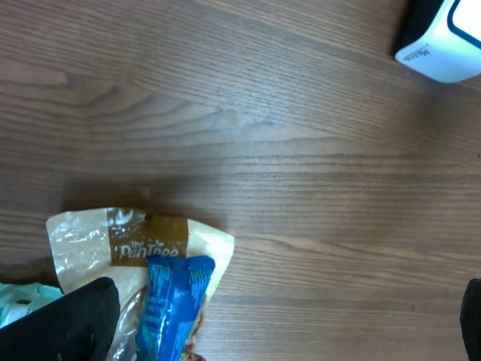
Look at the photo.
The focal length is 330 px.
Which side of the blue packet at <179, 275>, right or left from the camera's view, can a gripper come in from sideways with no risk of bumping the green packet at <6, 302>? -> right
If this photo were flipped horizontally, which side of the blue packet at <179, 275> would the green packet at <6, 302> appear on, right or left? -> right
